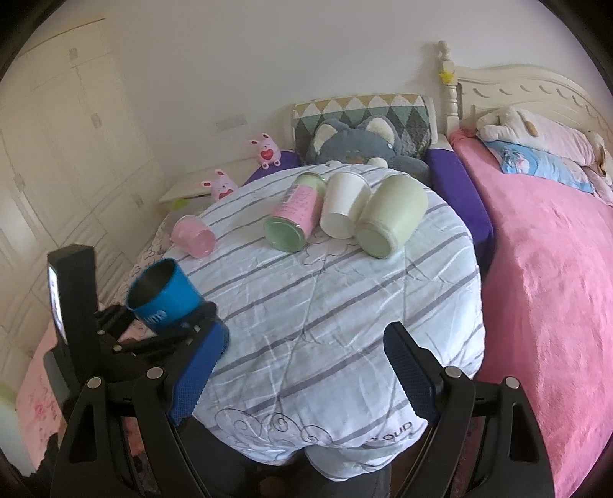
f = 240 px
farthest of the pink-and-green cup near (295, 215) and the round table near (307, 307)	The pink-and-green cup.
the pink-and-green cup near (295, 215)_width	0.059 metres.
nearest pick (the white cup near (343, 209), the pink cup near (194, 236))	The white cup.
the pale green cup near (391, 215) z distance from camera	0.261 metres.
camera-to-grey plush toy near (356, 146) distance	0.859 metres.
